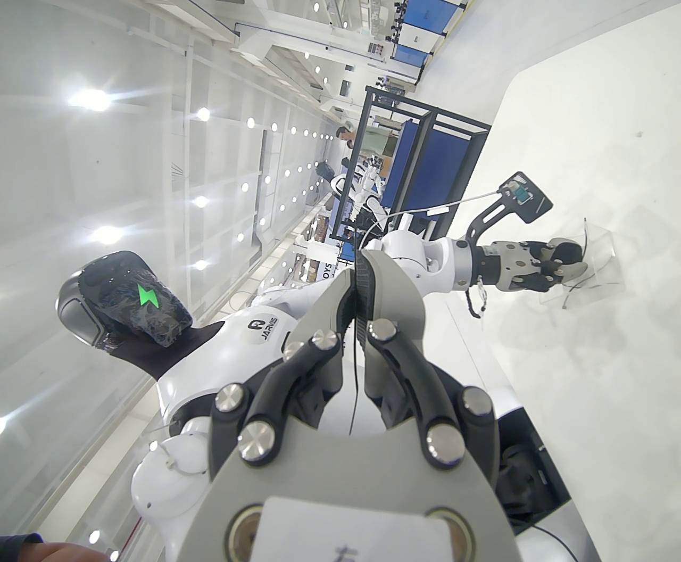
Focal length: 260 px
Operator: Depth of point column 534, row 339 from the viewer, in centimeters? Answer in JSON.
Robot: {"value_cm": 40.3}
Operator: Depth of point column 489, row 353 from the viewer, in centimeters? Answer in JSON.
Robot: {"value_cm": 147.7}
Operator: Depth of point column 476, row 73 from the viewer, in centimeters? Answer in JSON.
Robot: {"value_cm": 290.7}
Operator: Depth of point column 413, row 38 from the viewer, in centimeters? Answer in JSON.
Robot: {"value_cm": 461.1}
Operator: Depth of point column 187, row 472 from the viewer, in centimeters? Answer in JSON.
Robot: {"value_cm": 32.3}
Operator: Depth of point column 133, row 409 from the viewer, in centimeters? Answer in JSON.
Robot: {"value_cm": 352.2}
